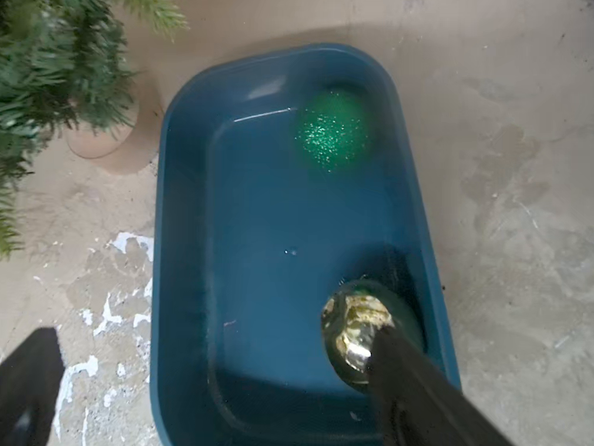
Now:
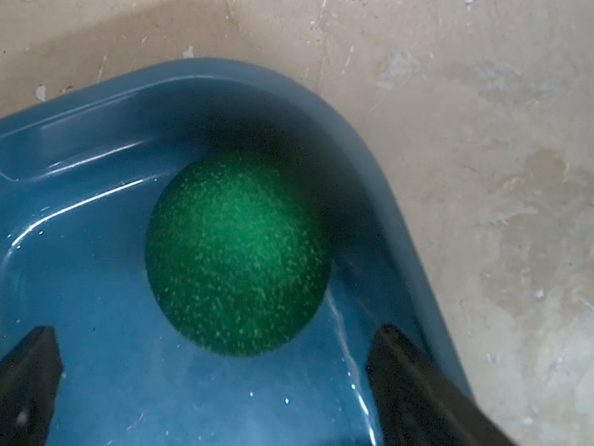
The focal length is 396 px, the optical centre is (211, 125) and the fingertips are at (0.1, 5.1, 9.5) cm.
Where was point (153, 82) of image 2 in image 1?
[307, 50]
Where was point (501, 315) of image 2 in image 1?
[470, 202]
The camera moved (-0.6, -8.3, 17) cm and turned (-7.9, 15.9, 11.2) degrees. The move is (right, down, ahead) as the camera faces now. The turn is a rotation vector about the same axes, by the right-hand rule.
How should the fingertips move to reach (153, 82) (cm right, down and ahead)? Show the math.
Match in image 1: (307, 50)
Lens distortion: small, but non-square pixels can throw off triangulation
Depth ≈ 11.1 cm
Right of the camera = (x − centre x) × depth ÷ focal length = (153 − 211) × 11.1 ÷ 396 = -1.6 cm
Down from the camera = (y − centre y) × depth ÷ focal length = (82 − 125) × 11.1 ÷ 396 = -1.2 cm
From the fingertips = (right, down, depth) − fingertips = (-1.6, -1.2, 11.1) − (0.1, 5.1, 9.5) = (-1.7, -6.3, 1.6) cm
Would closing now pinch that exact spot? no
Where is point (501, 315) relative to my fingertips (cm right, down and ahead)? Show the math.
Match in image 1: (470, 202)
Lens distortion: small
Without the rotation = (470, 202) rotated by (7.9, -15.9, -11.2) degrees = (337, 106)
Parallax in y = 106 − 315 = -209 px
Pixels from centre = 106 − 125 = -19 px
Depth = (focal length × move down − pixels from centre × move ahead) ÷ parallax = (396 × (-8.3) − (-19) × 17) ÷ (-209) = (-3286.8 − (-323)) ÷ (-209) = -2963.8 ÷ (-209) = 14.2 cm
Right of the camera ≈ 10.4 cm
Down from the camera ≈ 6.4 cm
From the fingertips = (right, down, depth) − fingertips = (10.4, 6.4, 14.2) − (0.1, 5.1, 9.5) = (10.3, 1.3, 4.7) cm
Would closing now pinch that exact spot? no
